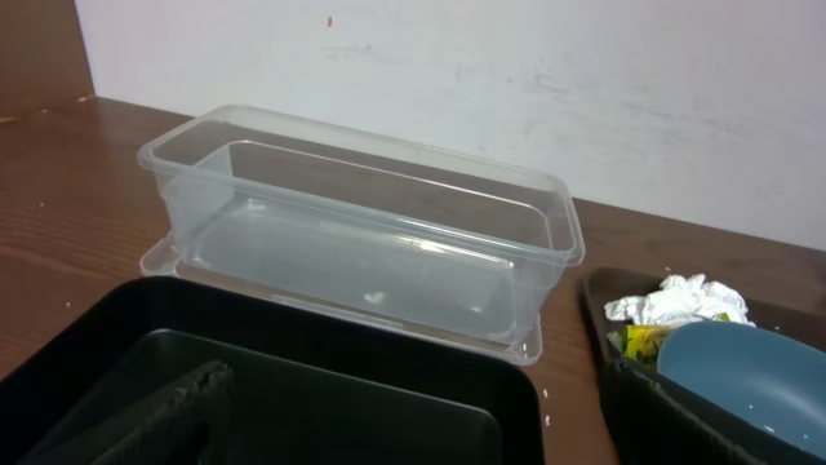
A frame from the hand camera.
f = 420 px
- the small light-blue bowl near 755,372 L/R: right
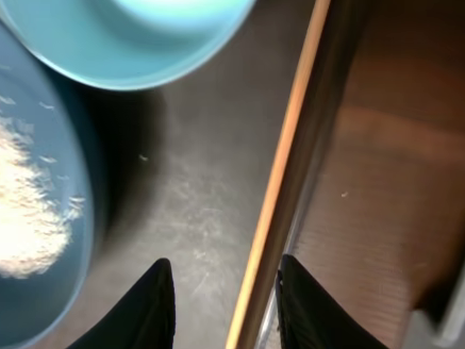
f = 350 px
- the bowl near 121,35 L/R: left
